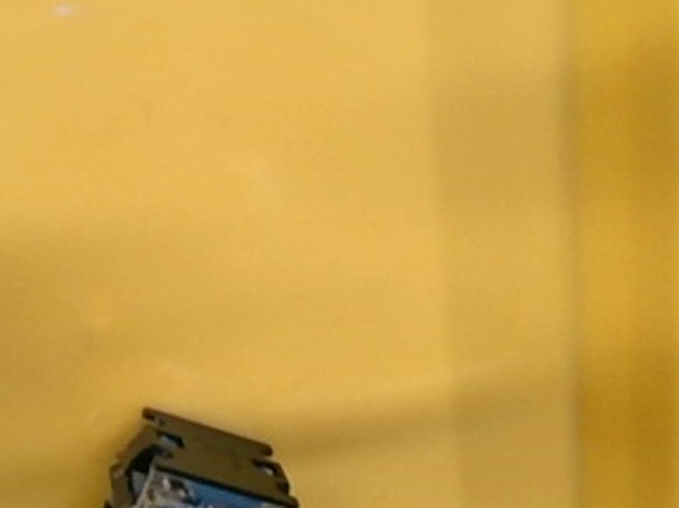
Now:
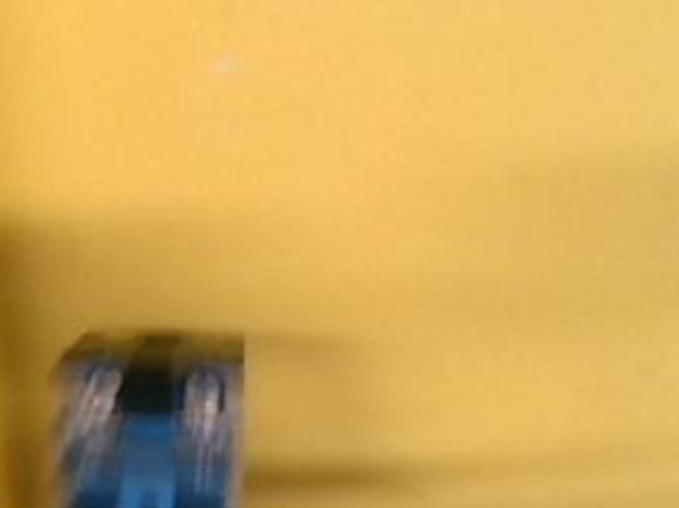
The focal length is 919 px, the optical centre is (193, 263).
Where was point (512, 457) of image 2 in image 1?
[38, 208]
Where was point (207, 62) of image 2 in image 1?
out of view
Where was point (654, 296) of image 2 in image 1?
[134, 36]
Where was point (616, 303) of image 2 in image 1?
[101, 46]
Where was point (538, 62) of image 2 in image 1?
out of view
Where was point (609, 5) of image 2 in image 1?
out of view
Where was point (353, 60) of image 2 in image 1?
out of view
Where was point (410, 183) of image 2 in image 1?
out of view
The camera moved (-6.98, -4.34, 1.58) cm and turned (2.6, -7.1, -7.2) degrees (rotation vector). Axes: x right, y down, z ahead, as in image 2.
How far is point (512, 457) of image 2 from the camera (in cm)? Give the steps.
In image 1: (38, 208)
Lens distortion: small
With the camera's turn undone = (38, 208) rotated by (-2.6, 7.1, 7.2) degrees = (159, 239)
Shift in x = 159 - 512 = -353 px
Pixels from centre = 159 - 193 = -34 px
Depth = (focal length * move right - pixels from centre * move ahead) / shift = (919 * (-6.98) - (-34) * 1.58) / (-353) = (-6414.62 - (-53.72)) / (-353) = -6360.9 / (-353) = 18.0 cm
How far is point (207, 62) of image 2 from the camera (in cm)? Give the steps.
In image 1: out of view, so can't triangulate
Depth by eye ≈ 16.3 cm
